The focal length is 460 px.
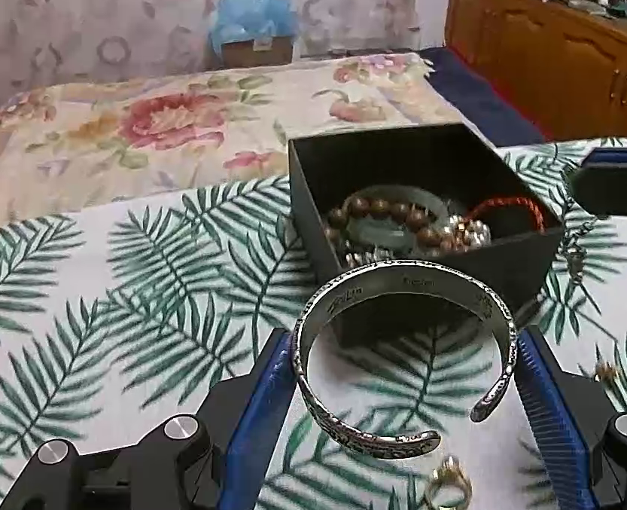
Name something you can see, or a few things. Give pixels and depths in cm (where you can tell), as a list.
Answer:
- jade bangle [400,227]
- wooden cabinet [596,61]: 126.9 cm
- black jewelry box [409,175]: 32.9 cm
- floral bedspread [166,129]: 104.9 cm
- gold ring [448,491]
- silver cuff bracelet [400,354]

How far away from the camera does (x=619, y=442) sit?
65mm

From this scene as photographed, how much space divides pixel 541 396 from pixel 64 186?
97.1 centimetres

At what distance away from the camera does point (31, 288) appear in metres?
0.276

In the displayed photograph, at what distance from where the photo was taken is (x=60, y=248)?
30.3cm

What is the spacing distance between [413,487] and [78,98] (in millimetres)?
1321

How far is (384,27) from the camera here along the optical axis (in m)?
2.001

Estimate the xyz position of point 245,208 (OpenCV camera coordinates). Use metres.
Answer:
(-0.050, -0.033, 0.334)

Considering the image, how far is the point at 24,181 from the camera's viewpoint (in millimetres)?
842

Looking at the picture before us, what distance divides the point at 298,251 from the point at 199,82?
3.619 feet

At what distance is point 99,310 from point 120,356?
0.041 m

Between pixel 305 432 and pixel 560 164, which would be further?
pixel 560 164

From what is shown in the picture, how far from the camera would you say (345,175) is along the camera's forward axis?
31.7 cm

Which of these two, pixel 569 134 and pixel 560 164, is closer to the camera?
pixel 560 164

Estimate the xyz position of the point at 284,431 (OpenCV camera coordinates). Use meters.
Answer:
(-0.016, 0.083, 0.208)

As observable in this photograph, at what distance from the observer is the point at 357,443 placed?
113mm

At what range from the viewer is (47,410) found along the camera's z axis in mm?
210

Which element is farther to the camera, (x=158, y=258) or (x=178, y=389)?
(x=158, y=258)
